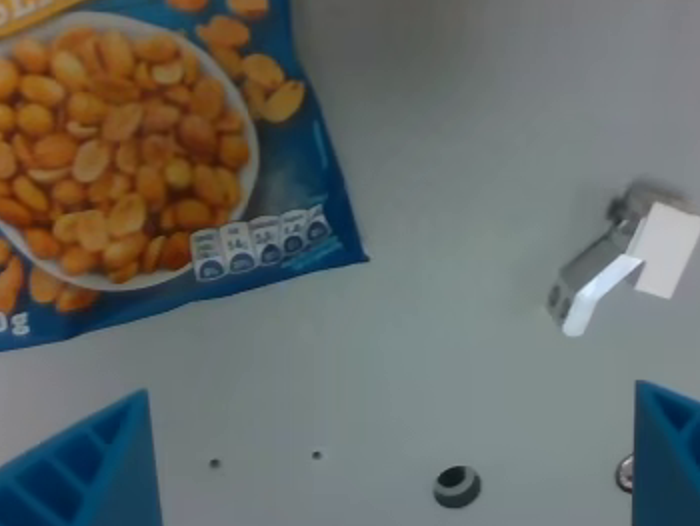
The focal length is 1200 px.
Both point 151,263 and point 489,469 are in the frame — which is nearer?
point 151,263

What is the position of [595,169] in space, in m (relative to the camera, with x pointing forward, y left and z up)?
(0.526, -0.107, 0.041)

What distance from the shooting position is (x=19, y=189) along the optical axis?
46.3 centimetres

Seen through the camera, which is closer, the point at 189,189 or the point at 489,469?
the point at 189,189

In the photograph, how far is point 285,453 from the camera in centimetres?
56.0

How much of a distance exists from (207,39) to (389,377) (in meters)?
0.191

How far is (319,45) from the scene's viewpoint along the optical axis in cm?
48.6

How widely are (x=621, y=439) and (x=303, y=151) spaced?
231 millimetres

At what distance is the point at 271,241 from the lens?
48.4 cm

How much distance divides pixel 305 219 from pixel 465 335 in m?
0.109

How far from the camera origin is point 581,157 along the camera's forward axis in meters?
0.523

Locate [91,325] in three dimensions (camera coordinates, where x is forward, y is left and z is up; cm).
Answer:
(49.9, 10.6, -2.6)

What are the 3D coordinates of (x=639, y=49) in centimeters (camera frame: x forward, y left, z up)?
(50.8, -12.0, 8.9)

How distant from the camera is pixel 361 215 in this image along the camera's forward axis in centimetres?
51.8

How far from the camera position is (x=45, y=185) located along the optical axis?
1.511ft

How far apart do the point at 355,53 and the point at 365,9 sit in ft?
0.058

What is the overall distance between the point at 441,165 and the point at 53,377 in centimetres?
19.1

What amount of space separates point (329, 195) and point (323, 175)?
1.1 centimetres

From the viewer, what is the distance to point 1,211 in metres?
0.469

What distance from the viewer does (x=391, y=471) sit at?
22.51 inches
